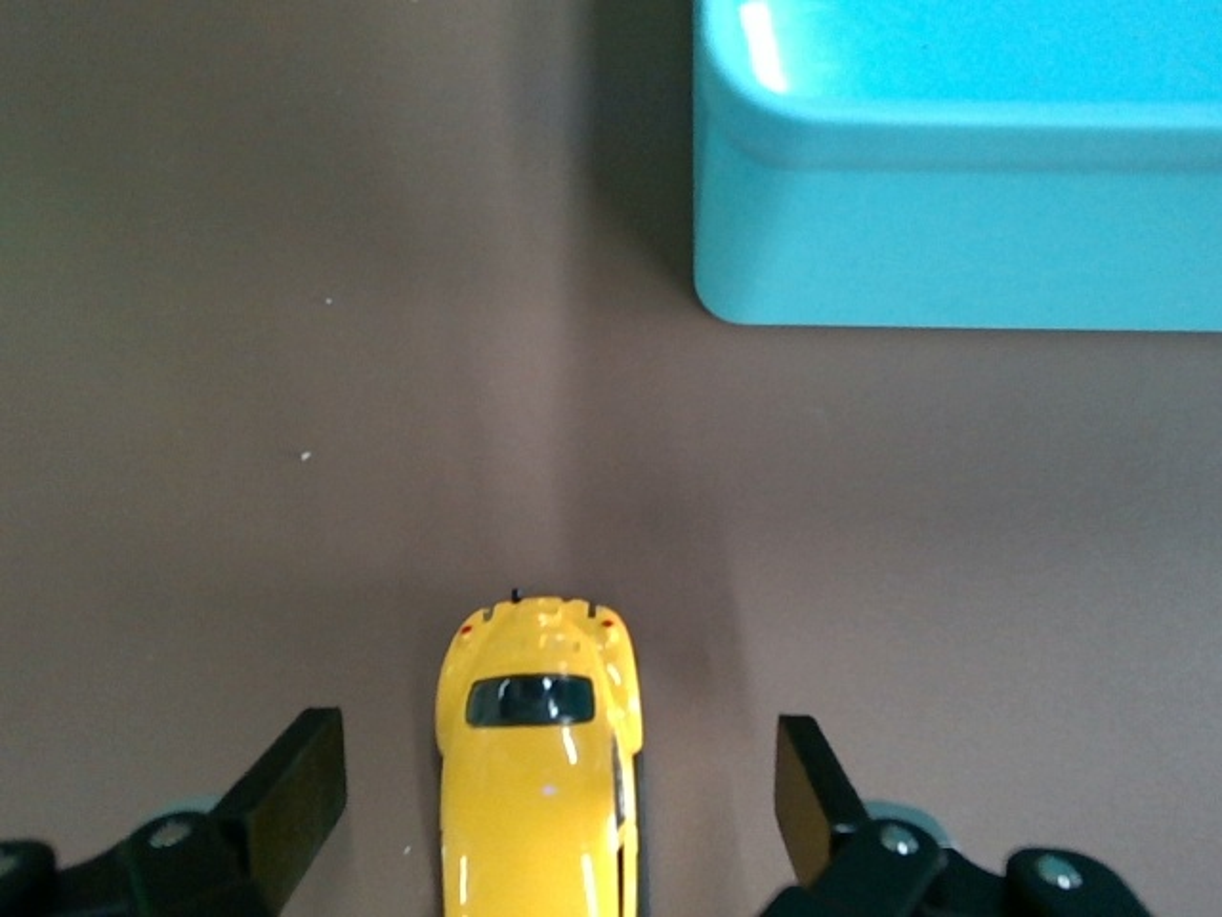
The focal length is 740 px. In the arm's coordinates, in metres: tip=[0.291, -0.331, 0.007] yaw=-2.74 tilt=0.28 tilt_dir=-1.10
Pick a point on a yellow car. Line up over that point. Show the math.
Yellow car: pixel (541, 736)
Going straight down, the gripper lands at: (566, 730)
Error right in the picture: about -0.004 m
Error up in the picture: about 0.002 m
Picture right, in the arm's axes = (cos(yaw), sin(yaw)) = (cos(-2.74), sin(-2.74)) = (-0.920, -0.391)
Picture up, in the arm's axes = (-sin(yaw), cos(yaw)) = (0.391, -0.920)
Move = error right * picture right + error up * picture up = -0.004 * (-0.920, -0.391) + 0.002 * (0.391, -0.920) = (0.004, 0.000) m
New position = tip + move = (0.291, -0.331) + (0.004, 0.000) = (0.295, -0.331) m
Distance to move = sqrt(0.004^2 + 0.000^2) = 0.004 m
Already lined up (within 0.02 m)? 0.004 < 0.02, so yes
